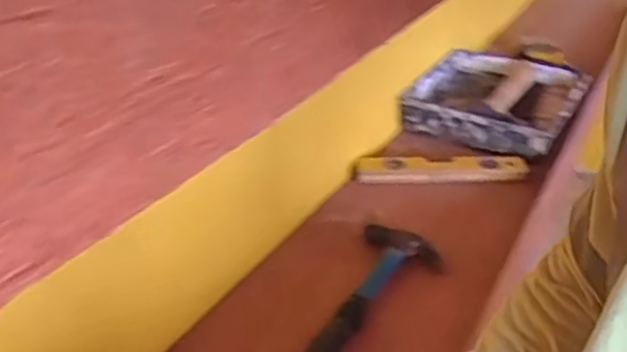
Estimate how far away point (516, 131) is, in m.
1.171
